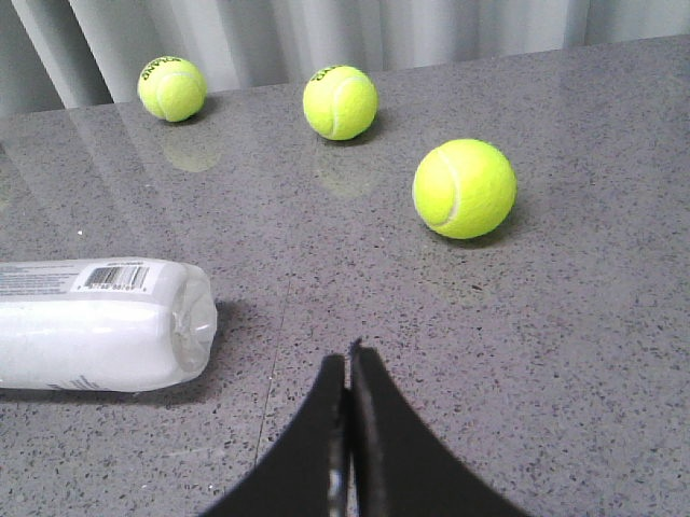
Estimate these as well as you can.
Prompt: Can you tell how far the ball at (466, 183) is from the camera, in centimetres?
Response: Around 33.2 centimetres.

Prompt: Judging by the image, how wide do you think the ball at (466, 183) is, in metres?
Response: Something like 0.067 metres.

